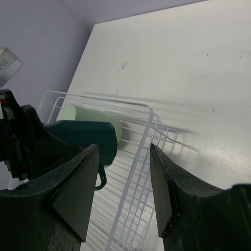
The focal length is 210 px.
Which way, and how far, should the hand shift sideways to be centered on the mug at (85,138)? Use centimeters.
It comes to 6.7 cm left.
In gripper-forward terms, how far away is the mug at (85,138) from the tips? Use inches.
Roughly 4.1 in ahead of the tips.
